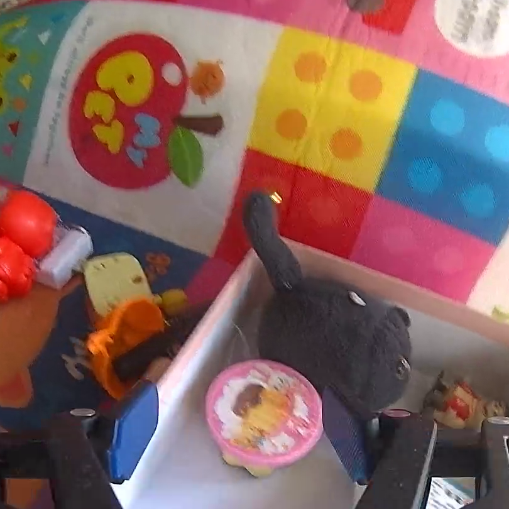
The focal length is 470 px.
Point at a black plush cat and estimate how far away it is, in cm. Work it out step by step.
Pixel: (333, 339)
Opposite edges: (272, 360), (338, 280)
Size in the image = √((338 − 272)² + (360 − 280)²) = 104 px
Actual size ≈ 5.5 cm
Distance = focal length × actual size ÷ size in the image = 470 × 5.5 ÷ 104 = 24.9 cm
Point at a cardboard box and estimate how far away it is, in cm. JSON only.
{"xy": [207, 321], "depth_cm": 22.6}
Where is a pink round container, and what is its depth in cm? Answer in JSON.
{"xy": [263, 411], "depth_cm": 21.8}
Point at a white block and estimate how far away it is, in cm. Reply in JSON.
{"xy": [69, 251], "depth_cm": 32.6}
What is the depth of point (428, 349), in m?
0.267
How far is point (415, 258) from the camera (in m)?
0.324
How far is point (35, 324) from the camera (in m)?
0.298
